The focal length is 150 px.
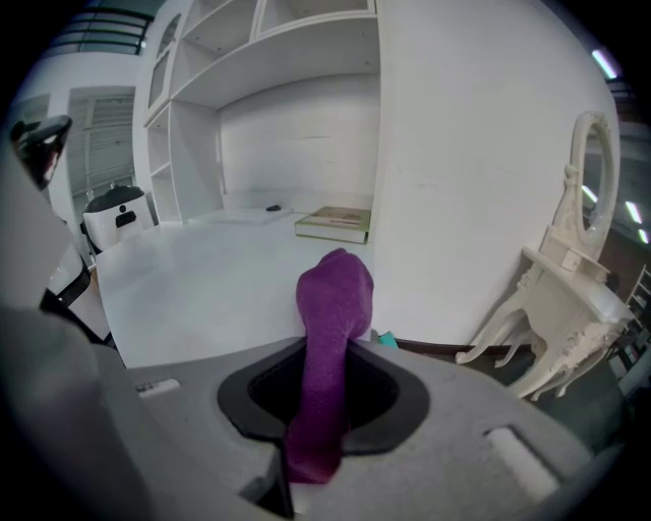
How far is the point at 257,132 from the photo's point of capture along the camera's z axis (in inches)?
18.43

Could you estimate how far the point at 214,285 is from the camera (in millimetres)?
181

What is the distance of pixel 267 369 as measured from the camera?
6.0 cm

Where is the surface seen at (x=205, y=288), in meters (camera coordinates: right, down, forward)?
(-0.165, 0.035, 0.174)

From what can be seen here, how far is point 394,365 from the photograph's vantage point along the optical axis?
0.06 m

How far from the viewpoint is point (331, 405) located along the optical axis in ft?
0.24

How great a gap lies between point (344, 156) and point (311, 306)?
20.56 inches

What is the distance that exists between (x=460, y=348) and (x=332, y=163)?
1212mm

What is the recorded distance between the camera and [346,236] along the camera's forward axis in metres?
0.31

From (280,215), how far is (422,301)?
703mm

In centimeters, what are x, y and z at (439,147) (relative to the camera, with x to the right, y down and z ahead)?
(35.7, -37.1, 35.9)

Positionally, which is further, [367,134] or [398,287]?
[398,287]

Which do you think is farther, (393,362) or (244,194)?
(244,194)

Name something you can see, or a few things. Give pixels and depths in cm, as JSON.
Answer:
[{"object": "purple cloth", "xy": [333, 305], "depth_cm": 10.2}, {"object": "tabletop", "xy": [203, 285], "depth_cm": 18.0}]

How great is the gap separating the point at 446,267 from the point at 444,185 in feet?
1.04

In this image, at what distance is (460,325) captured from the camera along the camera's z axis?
64.4cm

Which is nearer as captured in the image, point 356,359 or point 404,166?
point 356,359

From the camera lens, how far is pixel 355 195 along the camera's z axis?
495 mm
